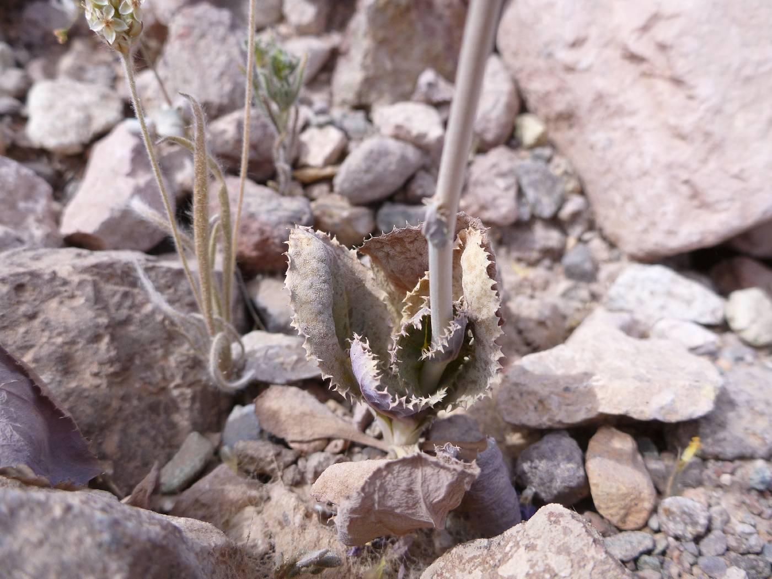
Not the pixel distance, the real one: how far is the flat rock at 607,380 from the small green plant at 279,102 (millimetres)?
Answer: 133mm
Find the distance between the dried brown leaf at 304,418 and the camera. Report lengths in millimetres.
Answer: 165mm
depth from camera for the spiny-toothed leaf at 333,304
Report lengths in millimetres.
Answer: 148mm
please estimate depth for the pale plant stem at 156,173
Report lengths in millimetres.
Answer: 144mm
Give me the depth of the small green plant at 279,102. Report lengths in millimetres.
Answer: 213mm
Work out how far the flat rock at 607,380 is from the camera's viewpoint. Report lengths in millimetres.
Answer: 166mm
